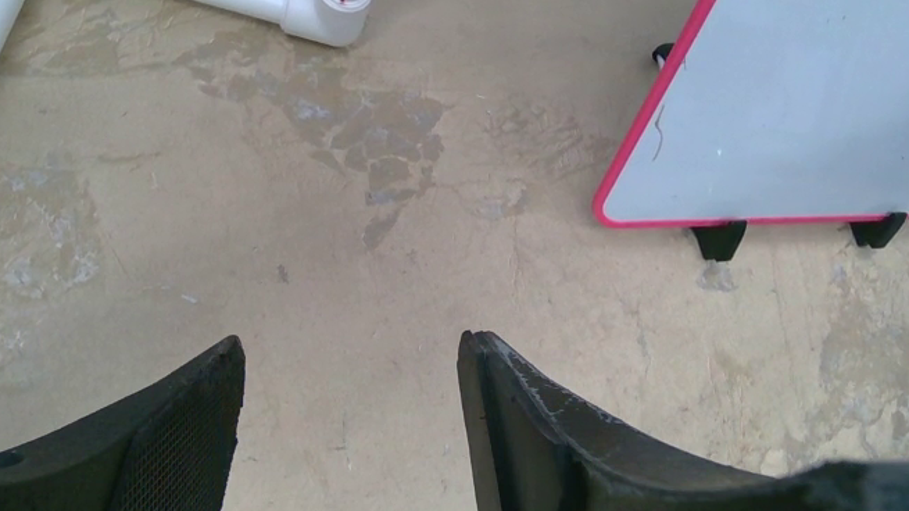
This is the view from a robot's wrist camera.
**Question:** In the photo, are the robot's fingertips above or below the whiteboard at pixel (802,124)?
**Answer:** In the photo, the robot's fingertips are below the whiteboard at pixel (802,124).

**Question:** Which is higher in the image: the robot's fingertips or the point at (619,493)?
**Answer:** In the image, the robot's fingertips appear higher than the point at (619,493).

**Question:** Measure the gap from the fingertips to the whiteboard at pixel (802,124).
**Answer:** Around 33.3 cm to the whiteboard at pixel (802,124).

